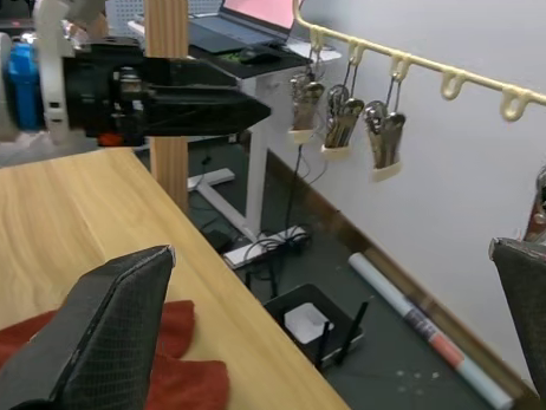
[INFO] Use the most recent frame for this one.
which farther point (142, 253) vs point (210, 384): point (210, 384)
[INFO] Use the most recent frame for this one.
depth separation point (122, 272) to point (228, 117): 8.0 inches
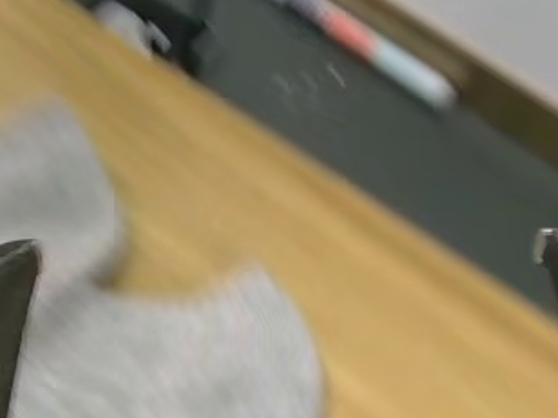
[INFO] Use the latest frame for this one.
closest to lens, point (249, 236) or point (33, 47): point (249, 236)
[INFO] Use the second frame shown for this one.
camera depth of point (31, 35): 11.3 inches
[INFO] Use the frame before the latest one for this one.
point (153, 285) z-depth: 3.8 inches
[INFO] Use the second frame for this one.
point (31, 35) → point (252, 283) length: 5.8 inches
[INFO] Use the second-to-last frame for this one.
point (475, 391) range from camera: 44.7 inches
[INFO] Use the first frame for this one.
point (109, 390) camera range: 2.8 inches
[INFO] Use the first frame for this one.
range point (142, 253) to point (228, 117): 7.8 inches
